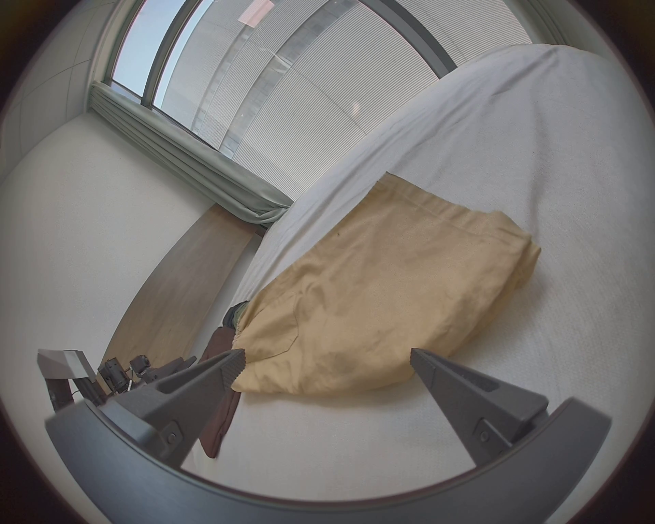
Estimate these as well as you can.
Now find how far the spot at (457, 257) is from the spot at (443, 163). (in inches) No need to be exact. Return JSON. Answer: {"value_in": 7}
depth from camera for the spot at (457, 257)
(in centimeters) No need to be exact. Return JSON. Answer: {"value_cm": 13}
